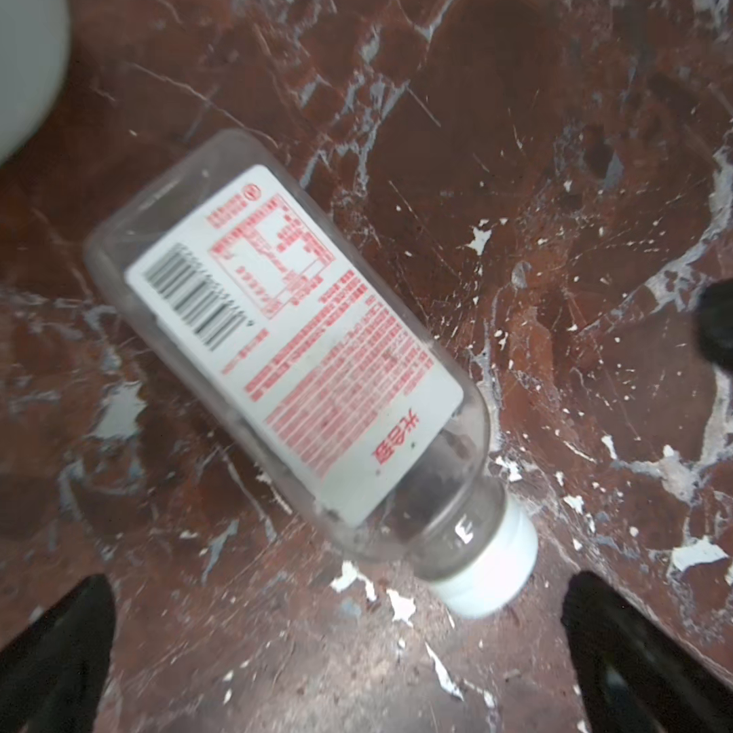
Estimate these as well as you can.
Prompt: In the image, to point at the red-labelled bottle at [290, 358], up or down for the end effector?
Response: It's up.

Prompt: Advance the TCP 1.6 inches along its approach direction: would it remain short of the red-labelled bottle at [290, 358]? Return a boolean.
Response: true

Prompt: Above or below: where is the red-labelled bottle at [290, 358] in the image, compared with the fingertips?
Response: The red-labelled bottle at [290, 358] appears above the fingertips in the image.

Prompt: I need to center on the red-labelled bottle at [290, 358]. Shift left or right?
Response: Left, I think.

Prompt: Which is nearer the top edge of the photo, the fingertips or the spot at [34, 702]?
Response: The fingertips are nearer the top of the photo than the spot at [34, 702].

